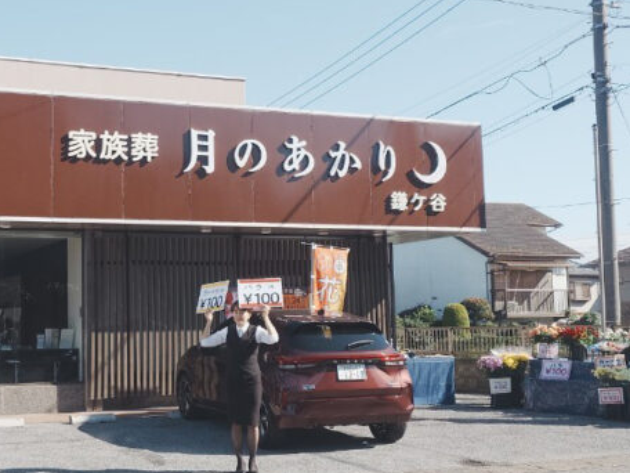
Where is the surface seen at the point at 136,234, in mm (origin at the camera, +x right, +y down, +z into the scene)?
(-2917, -35, 15292)

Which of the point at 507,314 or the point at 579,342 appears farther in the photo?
the point at 507,314

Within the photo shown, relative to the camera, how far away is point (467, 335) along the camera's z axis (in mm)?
26121

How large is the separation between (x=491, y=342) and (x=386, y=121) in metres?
11.0

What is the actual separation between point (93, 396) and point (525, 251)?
35.1 m

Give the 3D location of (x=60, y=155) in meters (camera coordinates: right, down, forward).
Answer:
(-3.78, -1.20, 13.78)

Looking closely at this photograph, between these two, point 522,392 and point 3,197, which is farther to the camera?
point 522,392

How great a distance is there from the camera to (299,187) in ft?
51.7

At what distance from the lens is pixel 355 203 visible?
16.3 meters

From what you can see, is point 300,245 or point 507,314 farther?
point 507,314

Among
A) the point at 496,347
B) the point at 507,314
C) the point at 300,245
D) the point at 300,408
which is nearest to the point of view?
the point at 300,408

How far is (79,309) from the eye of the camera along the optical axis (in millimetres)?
14907

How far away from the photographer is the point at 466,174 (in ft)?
57.2

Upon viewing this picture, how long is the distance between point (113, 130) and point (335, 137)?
12.7 feet

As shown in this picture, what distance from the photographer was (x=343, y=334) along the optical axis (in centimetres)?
1166

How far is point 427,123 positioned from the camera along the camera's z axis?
17.2 m

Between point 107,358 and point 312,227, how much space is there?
4.03m

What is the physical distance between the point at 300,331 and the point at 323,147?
5.19m

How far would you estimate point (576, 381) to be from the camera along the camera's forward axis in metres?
16.1

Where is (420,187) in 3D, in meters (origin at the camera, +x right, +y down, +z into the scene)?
(1.80, -0.85, 16.87)

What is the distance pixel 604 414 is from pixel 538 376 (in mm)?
1403

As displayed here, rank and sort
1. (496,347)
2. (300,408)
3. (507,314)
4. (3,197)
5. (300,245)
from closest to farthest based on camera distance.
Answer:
(300,408) → (3,197) → (300,245) → (496,347) → (507,314)

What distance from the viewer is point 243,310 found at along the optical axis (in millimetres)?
10267
